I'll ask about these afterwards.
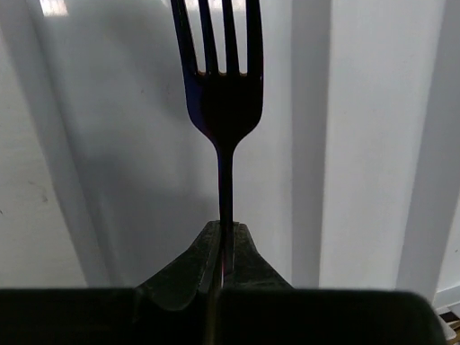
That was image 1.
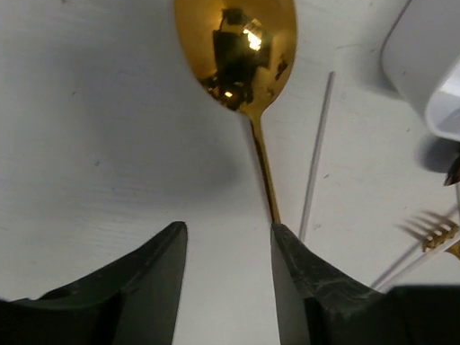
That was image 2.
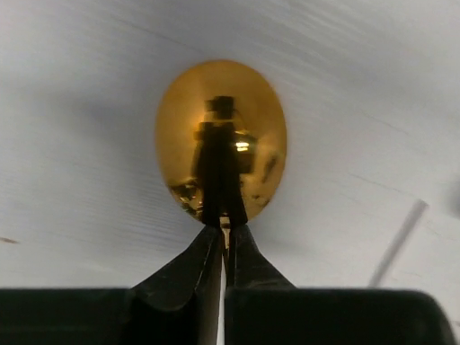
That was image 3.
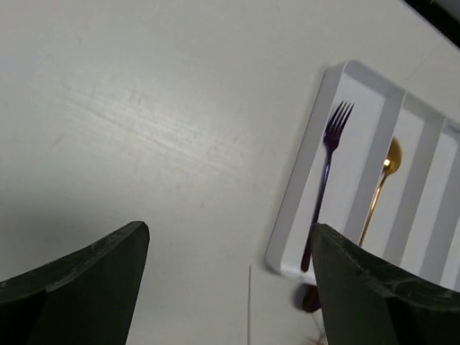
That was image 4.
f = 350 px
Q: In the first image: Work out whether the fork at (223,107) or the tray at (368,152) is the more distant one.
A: The tray.
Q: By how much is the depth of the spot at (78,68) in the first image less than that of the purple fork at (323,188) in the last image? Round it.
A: 30 centimeters.
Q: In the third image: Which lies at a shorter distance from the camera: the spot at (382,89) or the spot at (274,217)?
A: The spot at (382,89).
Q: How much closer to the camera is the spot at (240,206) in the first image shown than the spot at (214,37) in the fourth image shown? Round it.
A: 21 centimeters.
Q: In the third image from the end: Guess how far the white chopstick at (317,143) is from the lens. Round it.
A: About 17 centimeters.
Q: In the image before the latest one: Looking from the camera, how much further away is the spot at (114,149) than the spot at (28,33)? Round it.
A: About 3 centimeters.
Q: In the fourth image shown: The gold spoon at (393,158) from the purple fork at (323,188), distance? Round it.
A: About 12 centimeters.
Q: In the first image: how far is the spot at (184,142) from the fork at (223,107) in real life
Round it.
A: About 5 centimeters.
